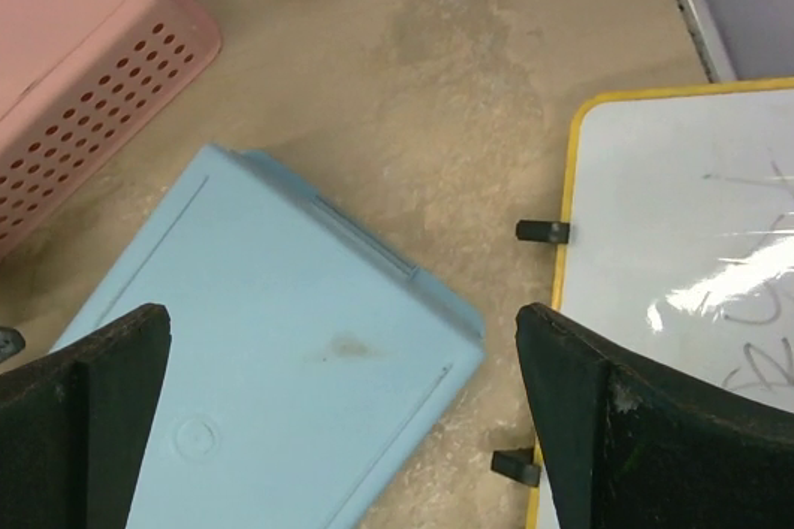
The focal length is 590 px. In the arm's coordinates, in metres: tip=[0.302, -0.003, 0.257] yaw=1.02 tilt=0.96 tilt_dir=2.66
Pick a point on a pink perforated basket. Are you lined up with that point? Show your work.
Pink perforated basket: at (26, 39)
Spot straight below the gripper: (375, 301)
Gap right in the image ≈ -0.196 m
Gap up in the image ≈ 0.147 m
Image right, in the arm's axes = (cos(yaw), sin(yaw)) = (cos(1.02), sin(1.02)) = (0.523, 0.852)
Image up, in the arm's axes = (-sin(yaw), cos(yaw)) = (-0.852, 0.523)
Move = gap right * image right + gap up * image up = -0.196 * (0.523, 0.852) + 0.147 * (-0.852, 0.523) = (-0.228, -0.090) m
New position = tip + move = (0.302, -0.003) + (-0.228, -0.090) = (0.074, -0.093) m
Length of the move = sqrt((-0.228)^2 + (-0.090)^2) = 0.245 m
Lined up (within 0.02 m)? 0.245 >= 0.02, so no
